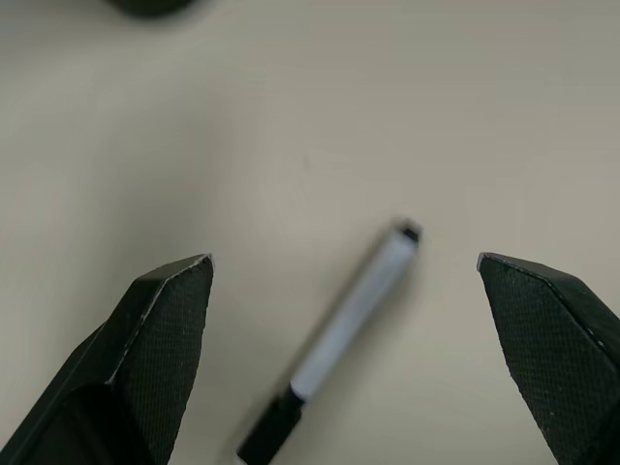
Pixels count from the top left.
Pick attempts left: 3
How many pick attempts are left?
There are 3 pick attempts left.
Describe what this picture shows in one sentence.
A blurry white and black marker lies on a plain pale surface between two dark, textured gripper fingers, with a dark object partly visible at the top edge.
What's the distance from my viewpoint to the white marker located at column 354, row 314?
I'd estimate 12.7 cm.
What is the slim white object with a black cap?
It is a marker.
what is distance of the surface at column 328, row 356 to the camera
Roughly 13.0 cm.
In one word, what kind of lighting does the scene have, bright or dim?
Dim
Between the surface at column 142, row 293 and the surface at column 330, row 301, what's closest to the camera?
The surface at column 142, row 293 is nearer.
